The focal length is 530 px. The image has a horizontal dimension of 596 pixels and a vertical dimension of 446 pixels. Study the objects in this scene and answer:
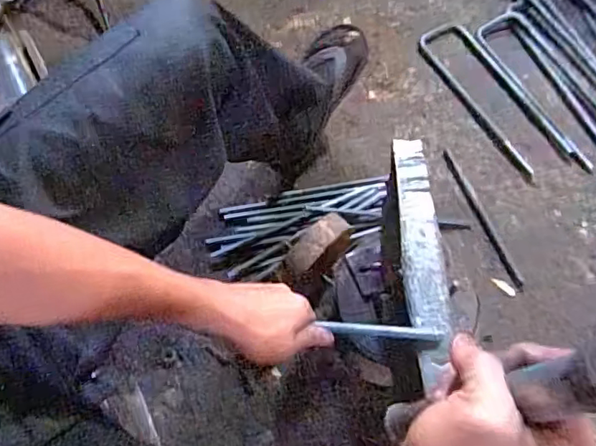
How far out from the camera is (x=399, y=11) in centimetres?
118.2

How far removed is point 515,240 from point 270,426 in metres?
0.56

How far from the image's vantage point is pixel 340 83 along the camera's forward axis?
91.1 centimetres

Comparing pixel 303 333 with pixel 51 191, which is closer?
pixel 51 191

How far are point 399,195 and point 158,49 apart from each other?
316mm

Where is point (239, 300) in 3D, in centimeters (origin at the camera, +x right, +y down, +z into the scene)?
(-5.1, 6.7, 45.6)

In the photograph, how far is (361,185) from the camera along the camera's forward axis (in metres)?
1.00

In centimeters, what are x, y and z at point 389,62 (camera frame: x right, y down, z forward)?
(19.0, -33.8, 113.9)

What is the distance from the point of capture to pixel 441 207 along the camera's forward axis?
3.416ft

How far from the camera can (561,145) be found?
3.594 feet

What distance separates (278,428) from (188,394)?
0.16m

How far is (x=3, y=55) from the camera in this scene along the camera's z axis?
0.61 meters

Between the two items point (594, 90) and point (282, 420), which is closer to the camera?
point (282, 420)

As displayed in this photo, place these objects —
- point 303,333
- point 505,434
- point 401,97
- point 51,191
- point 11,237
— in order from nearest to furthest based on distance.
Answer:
point 505,434 → point 11,237 → point 51,191 → point 303,333 → point 401,97

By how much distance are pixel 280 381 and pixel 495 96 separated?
27.98 inches

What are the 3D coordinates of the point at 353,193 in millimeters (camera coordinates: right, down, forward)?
(99, -54, 989)

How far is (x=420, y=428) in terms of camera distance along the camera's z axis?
0.29 meters

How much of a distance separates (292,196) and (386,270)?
0.948 ft

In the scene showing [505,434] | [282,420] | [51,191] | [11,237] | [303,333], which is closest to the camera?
[505,434]

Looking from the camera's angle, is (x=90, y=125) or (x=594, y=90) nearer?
(x=90, y=125)

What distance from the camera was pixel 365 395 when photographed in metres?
0.88

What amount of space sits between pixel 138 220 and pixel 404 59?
81.7 cm

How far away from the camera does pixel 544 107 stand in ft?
3.69
